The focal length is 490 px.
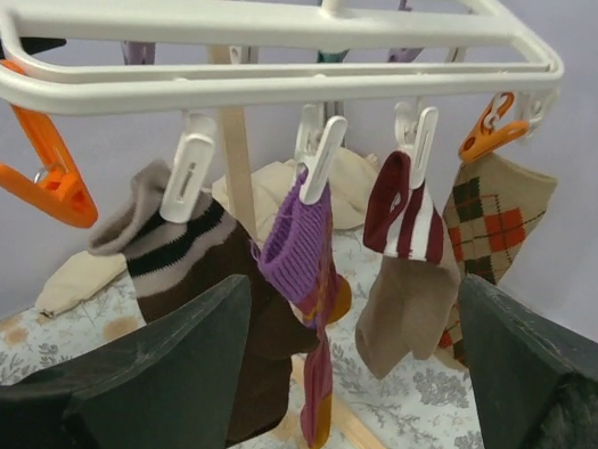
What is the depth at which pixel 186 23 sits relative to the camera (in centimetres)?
23.8

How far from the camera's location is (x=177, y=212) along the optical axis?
25.3 cm

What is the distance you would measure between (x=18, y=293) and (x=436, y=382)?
0.637m

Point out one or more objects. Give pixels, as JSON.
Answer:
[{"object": "argyle sock", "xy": [496, 220]}, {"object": "purple sock", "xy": [302, 249]}, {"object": "maroon-striped cuff", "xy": [408, 227]}]

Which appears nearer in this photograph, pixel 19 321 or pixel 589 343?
pixel 589 343

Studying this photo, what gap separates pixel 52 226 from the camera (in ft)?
2.541

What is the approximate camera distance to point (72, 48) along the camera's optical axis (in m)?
0.661

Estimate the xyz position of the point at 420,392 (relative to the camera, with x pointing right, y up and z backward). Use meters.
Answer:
(0.153, -0.210, -0.602)

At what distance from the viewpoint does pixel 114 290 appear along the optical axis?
0.781m

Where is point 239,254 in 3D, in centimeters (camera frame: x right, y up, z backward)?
(-3.2, -1.7, -28.1)

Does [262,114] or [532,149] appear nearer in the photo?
[532,149]

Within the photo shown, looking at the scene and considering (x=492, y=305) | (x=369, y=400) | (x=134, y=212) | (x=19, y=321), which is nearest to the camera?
(x=492, y=305)

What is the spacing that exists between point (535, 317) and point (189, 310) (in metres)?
0.076

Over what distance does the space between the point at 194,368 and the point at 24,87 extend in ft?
0.454

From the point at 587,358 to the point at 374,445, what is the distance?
530mm

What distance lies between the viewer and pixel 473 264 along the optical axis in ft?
1.398

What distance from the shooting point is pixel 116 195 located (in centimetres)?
80.2

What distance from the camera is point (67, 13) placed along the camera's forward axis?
0.226 meters
